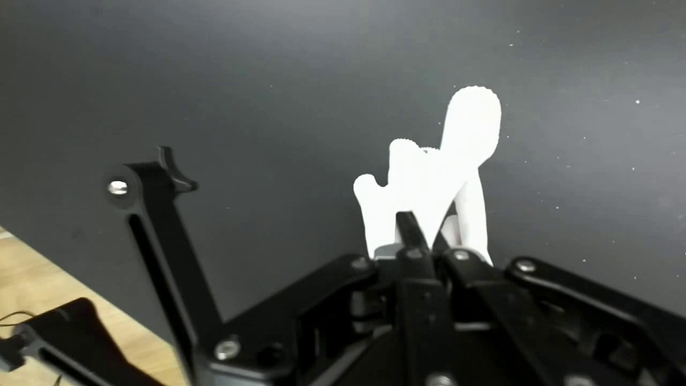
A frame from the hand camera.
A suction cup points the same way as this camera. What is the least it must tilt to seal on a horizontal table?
14°

